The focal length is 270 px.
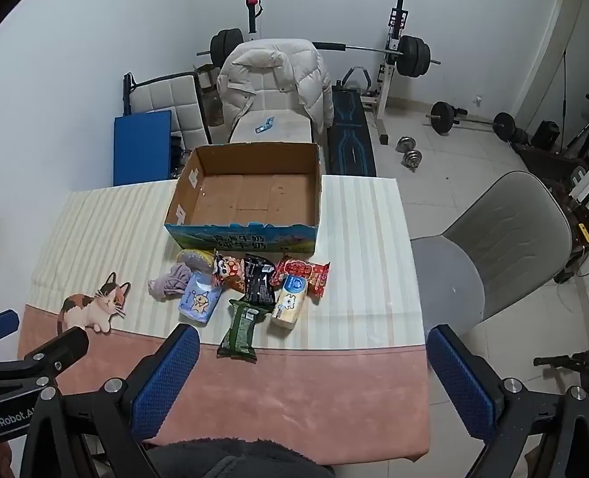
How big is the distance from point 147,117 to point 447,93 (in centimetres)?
234.1

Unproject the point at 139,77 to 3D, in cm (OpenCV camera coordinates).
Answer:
(-82.8, -84.5, 108.0)

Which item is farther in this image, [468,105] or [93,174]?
[468,105]

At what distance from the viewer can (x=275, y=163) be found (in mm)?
710

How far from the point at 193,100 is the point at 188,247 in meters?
0.821

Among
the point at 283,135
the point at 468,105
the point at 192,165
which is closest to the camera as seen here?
the point at 192,165

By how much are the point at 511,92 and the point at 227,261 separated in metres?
2.864

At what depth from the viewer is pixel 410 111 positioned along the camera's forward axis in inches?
83.30

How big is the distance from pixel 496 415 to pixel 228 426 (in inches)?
20.10

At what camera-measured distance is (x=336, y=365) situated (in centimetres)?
48.7

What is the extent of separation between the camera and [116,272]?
0.589 m

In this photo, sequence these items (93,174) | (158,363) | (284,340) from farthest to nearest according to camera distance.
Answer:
1. (93,174)
2. (284,340)
3. (158,363)

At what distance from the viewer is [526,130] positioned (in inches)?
76.49

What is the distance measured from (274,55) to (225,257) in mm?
1111

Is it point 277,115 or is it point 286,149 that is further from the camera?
point 277,115

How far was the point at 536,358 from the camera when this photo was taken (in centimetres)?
104.4

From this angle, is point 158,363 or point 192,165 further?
point 192,165

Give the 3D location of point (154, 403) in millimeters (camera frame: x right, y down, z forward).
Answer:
(-55, 62, 81)

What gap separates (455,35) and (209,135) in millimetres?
1999

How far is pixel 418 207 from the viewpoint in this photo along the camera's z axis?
156.2 centimetres

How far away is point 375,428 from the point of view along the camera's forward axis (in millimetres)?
415

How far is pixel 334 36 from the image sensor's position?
5.351 ft

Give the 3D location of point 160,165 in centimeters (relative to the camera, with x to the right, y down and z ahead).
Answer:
(-59.0, -32.4, 107.5)
